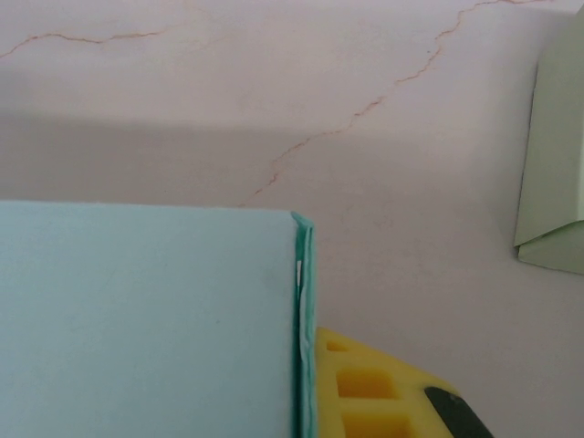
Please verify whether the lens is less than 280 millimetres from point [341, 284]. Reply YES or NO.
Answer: YES.
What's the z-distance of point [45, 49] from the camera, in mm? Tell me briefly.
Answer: 192 millimetres from the camera.
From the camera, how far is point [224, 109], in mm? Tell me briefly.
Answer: About 178 millimetres.
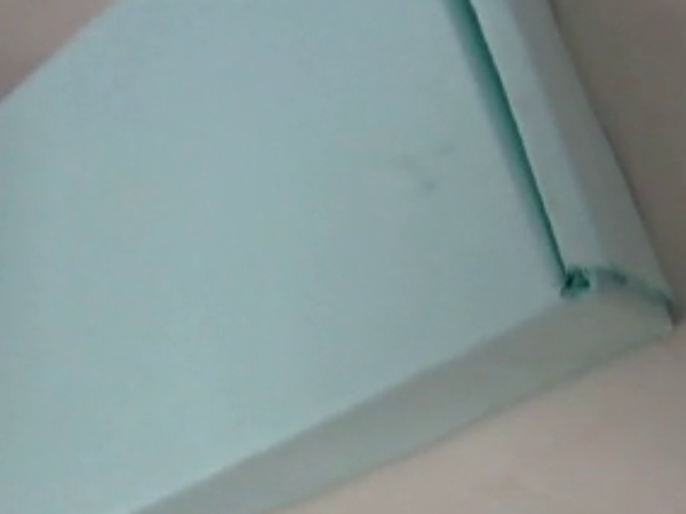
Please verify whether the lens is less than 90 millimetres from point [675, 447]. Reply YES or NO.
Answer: NO.
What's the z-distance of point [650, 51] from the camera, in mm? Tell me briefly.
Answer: 177 millimetres from the camera.
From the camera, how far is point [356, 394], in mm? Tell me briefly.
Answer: About 152 millimetres.
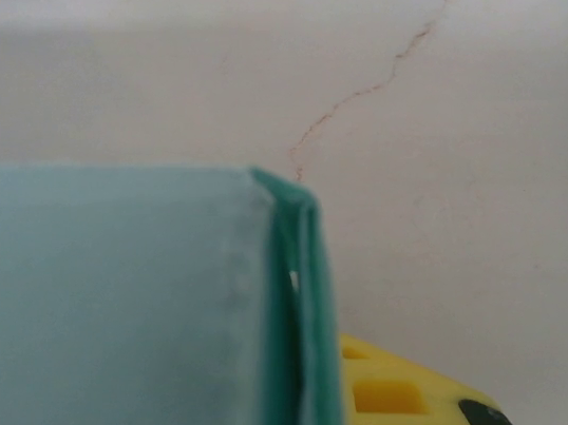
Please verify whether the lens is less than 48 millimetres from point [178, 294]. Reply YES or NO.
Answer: NO.
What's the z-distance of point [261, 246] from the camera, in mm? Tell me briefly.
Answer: 116 millimetres from the camera.
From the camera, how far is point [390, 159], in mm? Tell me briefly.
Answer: About 126 millimetres.
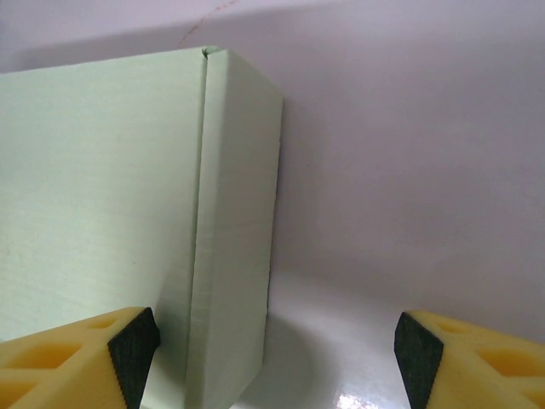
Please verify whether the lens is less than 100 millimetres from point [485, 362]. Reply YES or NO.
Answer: YES.
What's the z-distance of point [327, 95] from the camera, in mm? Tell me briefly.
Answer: 114 millimetres from the camera.
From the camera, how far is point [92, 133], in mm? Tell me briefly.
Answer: About 103 millimetres.
